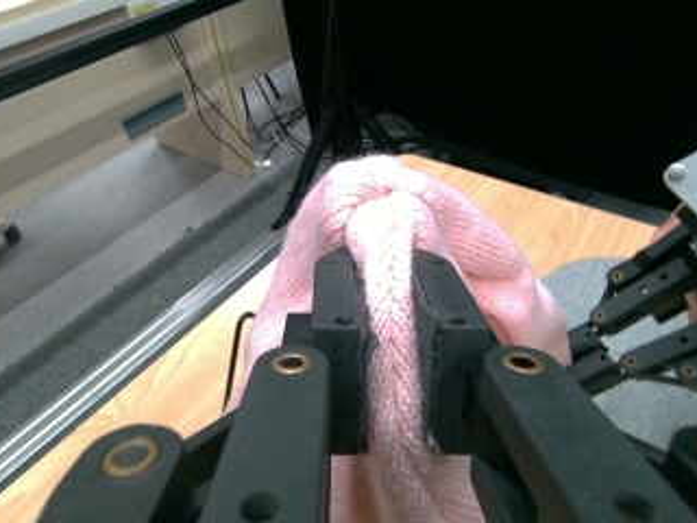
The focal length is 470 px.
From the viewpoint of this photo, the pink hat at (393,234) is 0.3 feet away.
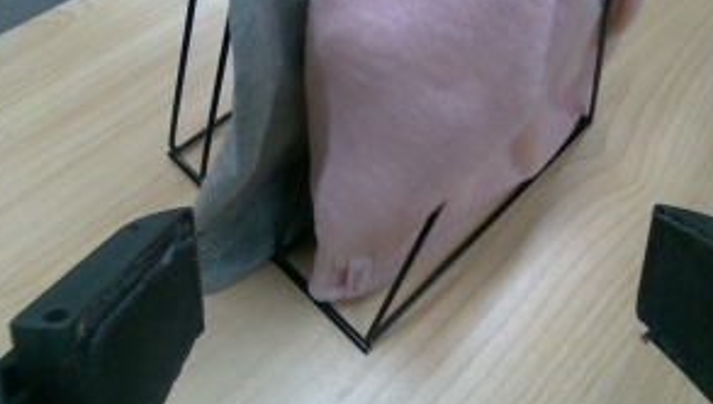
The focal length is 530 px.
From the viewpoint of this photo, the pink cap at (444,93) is 0.5 feet away.
